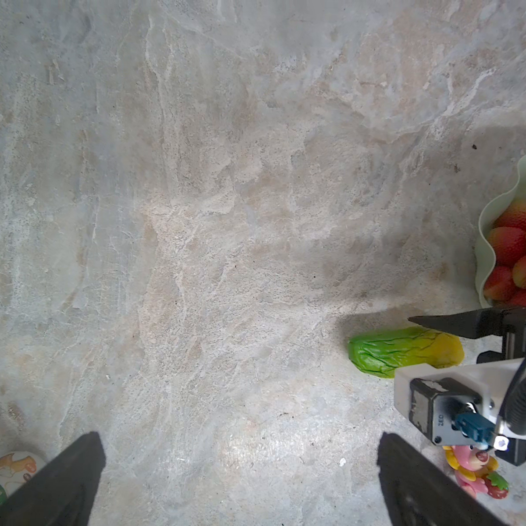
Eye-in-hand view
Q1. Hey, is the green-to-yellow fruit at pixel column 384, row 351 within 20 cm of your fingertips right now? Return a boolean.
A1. false

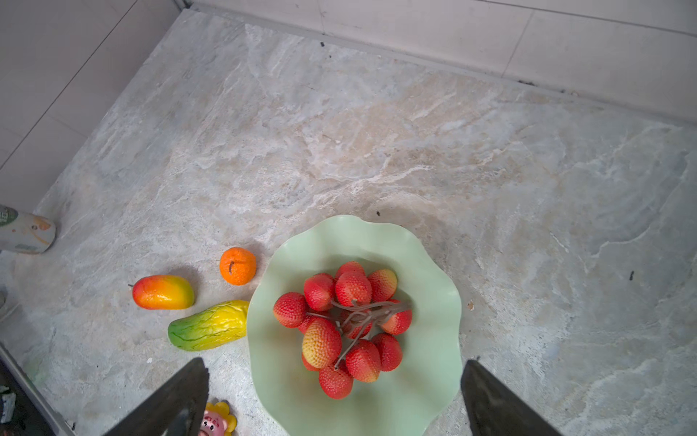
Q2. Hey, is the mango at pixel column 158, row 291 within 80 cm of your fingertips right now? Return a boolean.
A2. true

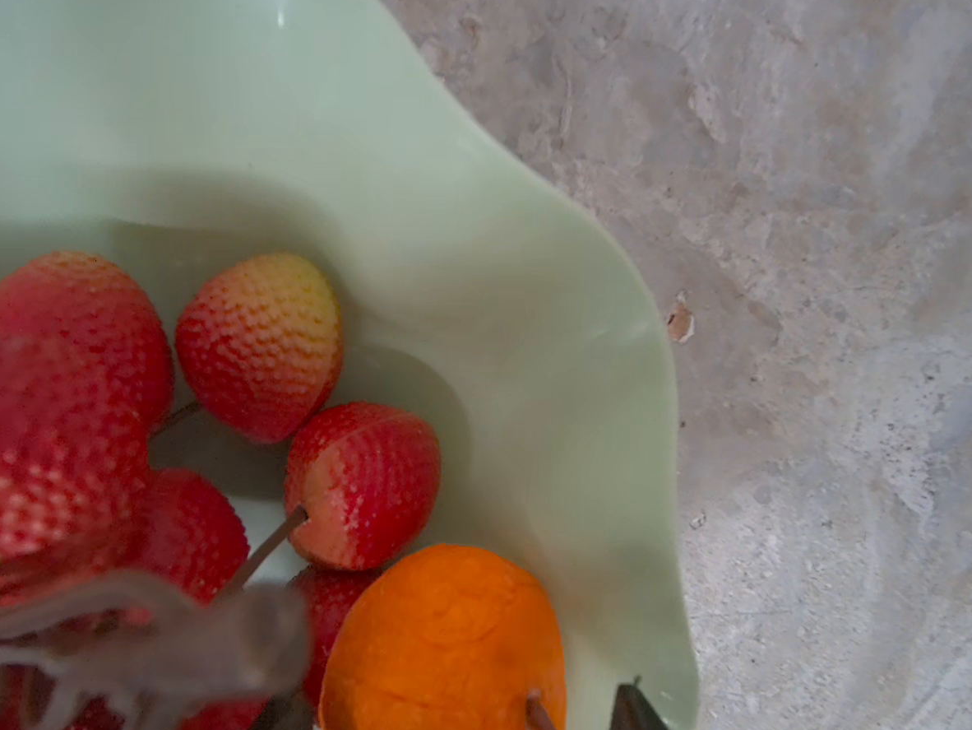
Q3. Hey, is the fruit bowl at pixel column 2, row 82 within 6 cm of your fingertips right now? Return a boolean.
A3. false

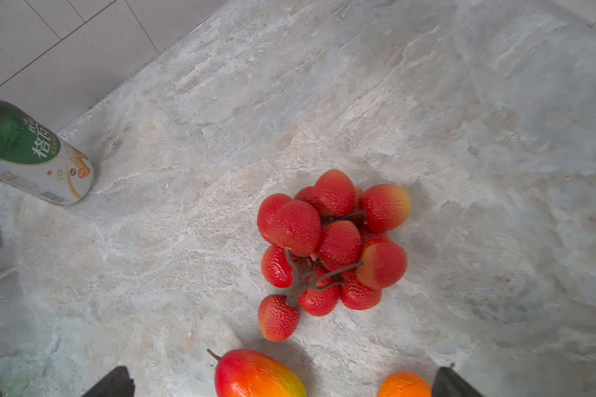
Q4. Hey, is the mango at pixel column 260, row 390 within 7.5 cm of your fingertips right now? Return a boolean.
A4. false

